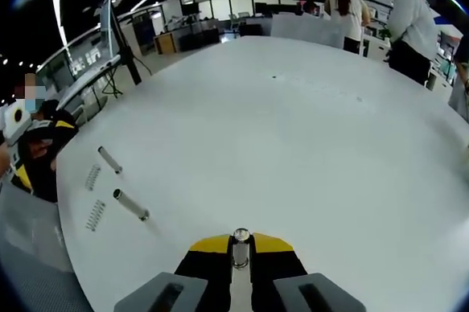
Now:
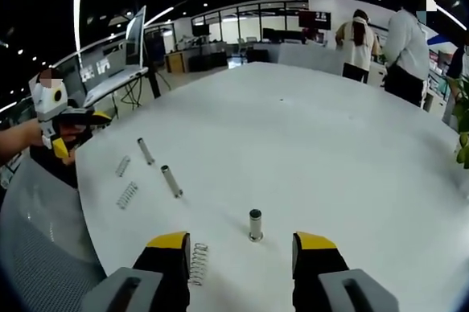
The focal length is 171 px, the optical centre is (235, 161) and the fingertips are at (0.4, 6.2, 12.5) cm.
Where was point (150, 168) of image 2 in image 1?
[118, 178]
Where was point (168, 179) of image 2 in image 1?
[126, 203]
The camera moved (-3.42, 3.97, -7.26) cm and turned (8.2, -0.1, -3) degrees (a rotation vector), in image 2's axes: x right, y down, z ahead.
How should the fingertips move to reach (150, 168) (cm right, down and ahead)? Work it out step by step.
In image 1: (118, 178)
Lens distortion: too large to triangulate
Depth by eye: about 30.9 cm
Right of the camera: about -16.9 cm
Down from the camera: about 1.4 cm
From the fingertips = (right, down, depth) - fingertips = (-16.9, 1.4, 30.9) - (0.4, 6.2, 12.5) = (-17.3, -4.8, 18.4) cm
If I closed now, would that point be between the fingertips? no
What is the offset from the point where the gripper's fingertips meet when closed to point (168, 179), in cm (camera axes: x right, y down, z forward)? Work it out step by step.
In image 1: (126, 203)
Lens distortion: too large to triangulate
Depth by eye: about 22.6 cm
Right of the camera: about -9.5 cm
Down from the camera: about 2.6 cm
From the fingertips = (right, down, depth) - fingertips = (-9.5, 2.6, 22.6) - (0.4, 6.2, 12.5) = (-9.9, -3.6, 10.1) cm
If I closed now, would that point be between the fingertips? no
